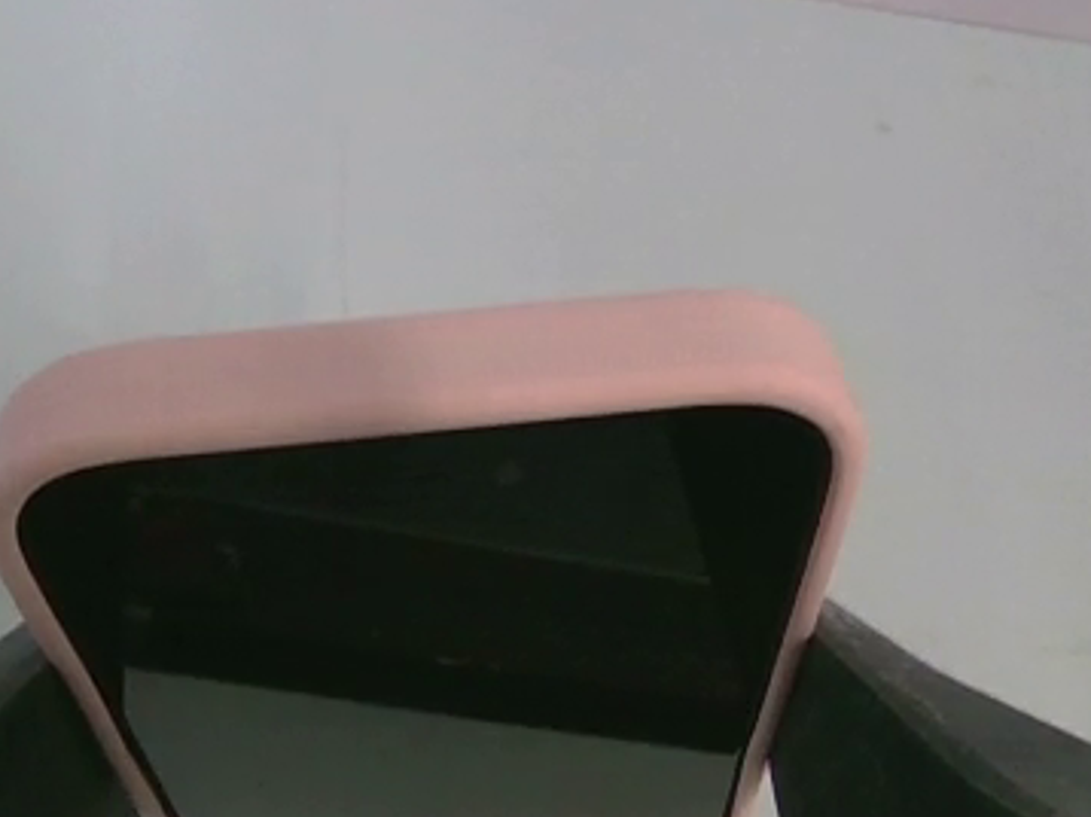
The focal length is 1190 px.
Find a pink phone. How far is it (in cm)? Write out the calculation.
Pixel: (425, 614)
Opposite edges: (73, 689), (811, 622)
Apparent span = sqrt((811 - 73)^2 + (689 - 622)^2) = 741 px
Real span: about 7.4 cm
Distance from the camera = focal length * real span / apparent span = 1190 * 7.4 / 741 = 11.9 cm
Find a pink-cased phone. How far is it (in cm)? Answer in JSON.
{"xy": [675, 352], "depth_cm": 9.7}
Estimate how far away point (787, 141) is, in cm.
52.4
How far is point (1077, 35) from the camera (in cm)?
59.4
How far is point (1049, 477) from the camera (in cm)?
50.9
